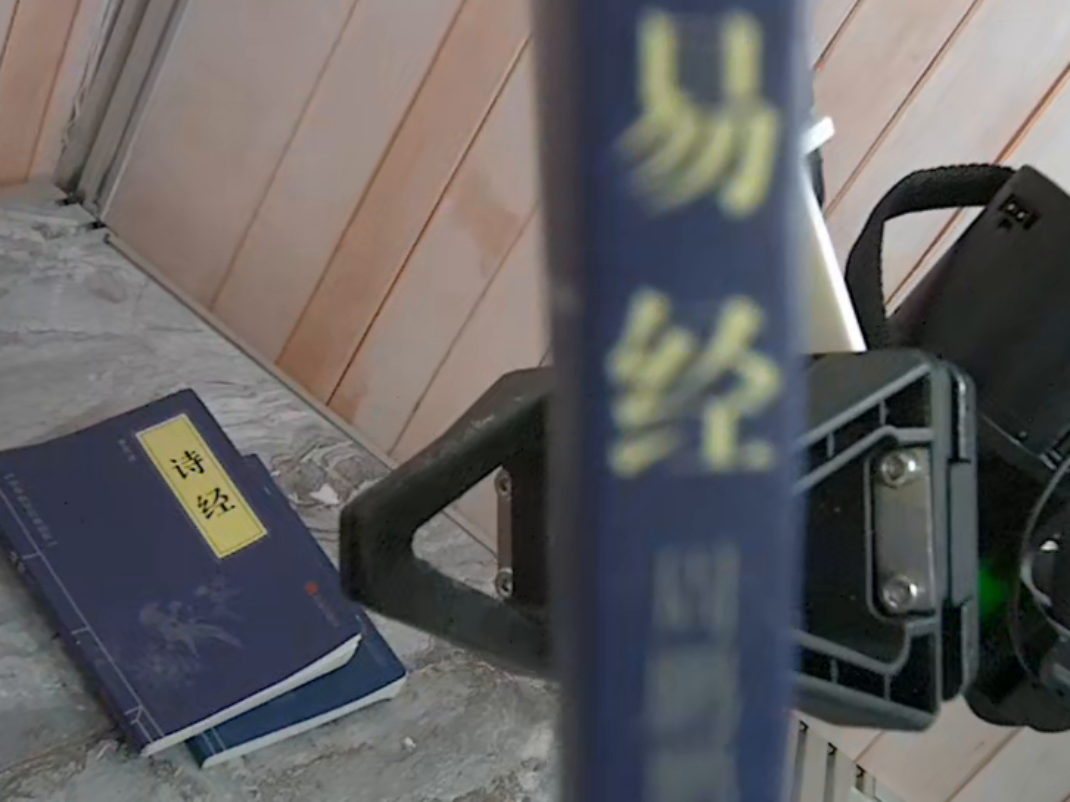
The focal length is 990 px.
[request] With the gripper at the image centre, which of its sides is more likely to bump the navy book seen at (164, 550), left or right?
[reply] Left.
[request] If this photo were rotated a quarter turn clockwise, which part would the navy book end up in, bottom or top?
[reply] Top.
